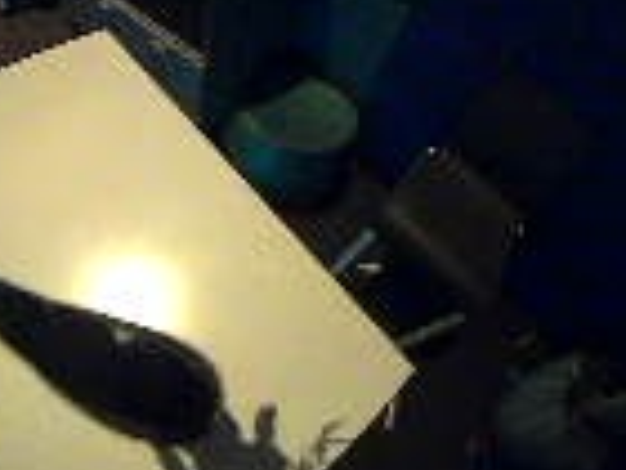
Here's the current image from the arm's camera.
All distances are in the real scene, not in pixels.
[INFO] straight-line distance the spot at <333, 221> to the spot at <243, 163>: 0.46 metres.
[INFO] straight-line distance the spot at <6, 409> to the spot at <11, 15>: 2.89 metres.
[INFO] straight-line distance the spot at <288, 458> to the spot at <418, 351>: 1.17 metres.
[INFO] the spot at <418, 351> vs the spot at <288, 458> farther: The spot at <418, 351>.
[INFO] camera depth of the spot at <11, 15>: 1.51 metres.
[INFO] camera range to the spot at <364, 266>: 1.43 metres.
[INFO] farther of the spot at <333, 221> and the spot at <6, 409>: The spot at <333, 221>.
